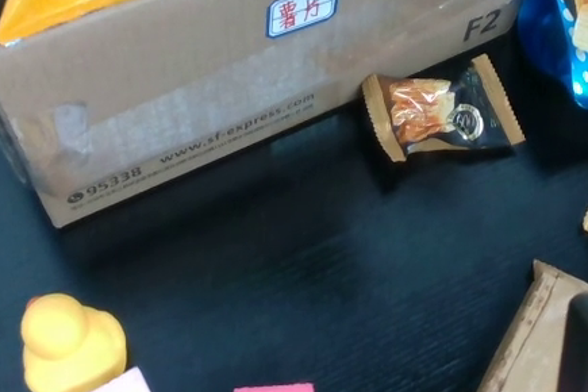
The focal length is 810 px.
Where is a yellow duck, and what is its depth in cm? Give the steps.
Position in the image: (73, 339)
Edge pixels: (24, 352), (125, 344)
Size in the image = √((125 − 24)² + (352 − 344)²) = 101 px
True size ≈ 4.6 cm
Distance from the camera = focal length × true size ÷ size in the image = 810 × 4.6 ÷ 101 = 36.9 cm
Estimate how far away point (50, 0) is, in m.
0.334
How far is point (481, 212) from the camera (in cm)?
46.9
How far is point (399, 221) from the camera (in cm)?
46.3
